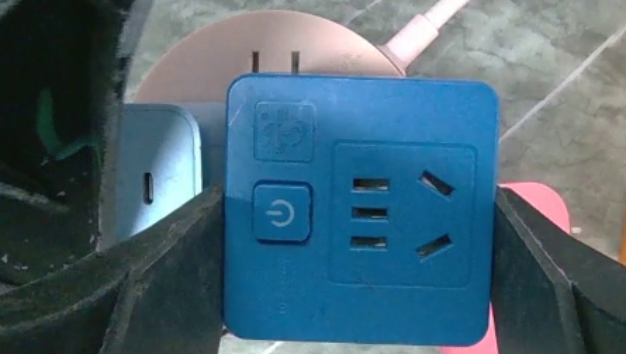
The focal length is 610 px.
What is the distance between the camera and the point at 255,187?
13.4 cm

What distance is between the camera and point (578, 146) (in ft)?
0.792

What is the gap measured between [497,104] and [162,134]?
3.20 inches

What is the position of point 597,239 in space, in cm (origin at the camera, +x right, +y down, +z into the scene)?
(11.7, 2.6, 24.1)

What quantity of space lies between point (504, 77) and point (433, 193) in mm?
129

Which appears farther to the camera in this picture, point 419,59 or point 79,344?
point 419,59

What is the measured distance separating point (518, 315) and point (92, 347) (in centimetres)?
7.0

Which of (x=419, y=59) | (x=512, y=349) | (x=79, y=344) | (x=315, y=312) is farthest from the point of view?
(x=419, y=59)

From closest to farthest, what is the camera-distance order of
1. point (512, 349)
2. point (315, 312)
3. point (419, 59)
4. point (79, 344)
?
1. point (79, 344)
2. point (512, 349)
3. point (315, 312)
4. point (419, 59)

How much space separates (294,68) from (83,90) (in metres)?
0.080

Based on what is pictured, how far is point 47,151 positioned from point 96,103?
15 millimetres

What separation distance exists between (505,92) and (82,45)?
173 millimetres

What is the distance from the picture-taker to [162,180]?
0.156 meters

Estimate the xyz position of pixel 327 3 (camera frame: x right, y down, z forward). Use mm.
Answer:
(6, -68, 236)

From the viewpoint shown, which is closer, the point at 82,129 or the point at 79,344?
the point at 79,344

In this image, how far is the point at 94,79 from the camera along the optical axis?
12.1cm

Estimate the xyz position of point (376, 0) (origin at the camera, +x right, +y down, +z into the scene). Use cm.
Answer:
(2.5, -7.0, 23.7)

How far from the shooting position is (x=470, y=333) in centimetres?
13.3

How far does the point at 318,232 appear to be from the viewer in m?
0.134

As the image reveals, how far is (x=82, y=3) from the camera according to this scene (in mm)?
109

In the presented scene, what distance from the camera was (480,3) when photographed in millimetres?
240

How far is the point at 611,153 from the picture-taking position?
0.242m
